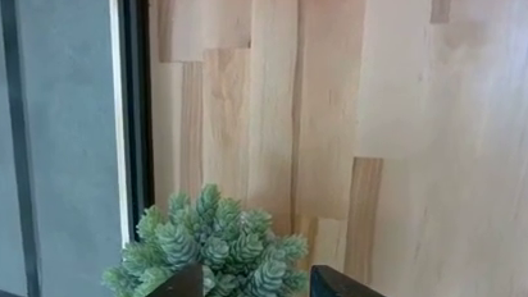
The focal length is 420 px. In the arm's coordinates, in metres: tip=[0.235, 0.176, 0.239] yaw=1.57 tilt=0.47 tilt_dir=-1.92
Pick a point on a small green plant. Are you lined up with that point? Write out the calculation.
Small green plant: pixel (217, 257)
Going straight down, the gripper lands at: (369, 178)
Gap right in the picture ≈ -0.078 m
Gap up in the picture ≈ -0.042 m
Picture right, in the arm's axes = (cos(yaw), sin(yaw)) = (cos(1.57), sin(1.57)) = (0.001, 1.000)
Picture up, in the arm's axes = (-sin(yaw), cos(yaw)) = (-1.000, 0.001)
Move = gap right * picture right + gap up * picture up = -0.078 * (0.001, 1.000) + (-0.042) * (-1.000, 0.001) = (0.042, -0.078) m
Target = tip + move = (0.235, 0.176) + (0.042, -0.078) = (0.277, 0.098) m
Length of the move = sqrt(0.042^2 + (-0.078)^2) = 0.089 m
Lined up (within 0.02 m)? 0.089 >= 0.02, so no
